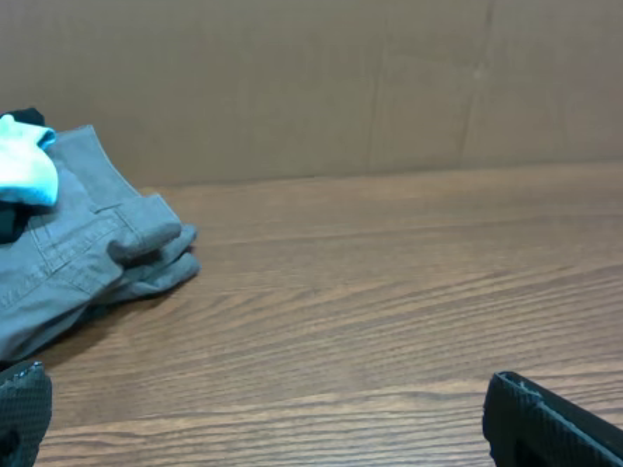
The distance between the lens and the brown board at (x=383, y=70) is 23.5 inches.
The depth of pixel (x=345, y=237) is 19.8 inches.
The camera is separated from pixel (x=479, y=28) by 23.7 inches.
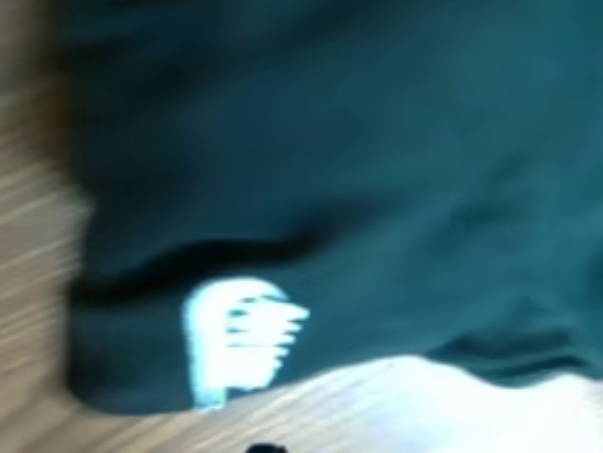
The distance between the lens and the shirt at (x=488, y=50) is 5.9 inches.
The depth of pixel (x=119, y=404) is 6.9 inches.
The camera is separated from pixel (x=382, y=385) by 10.8 inches.
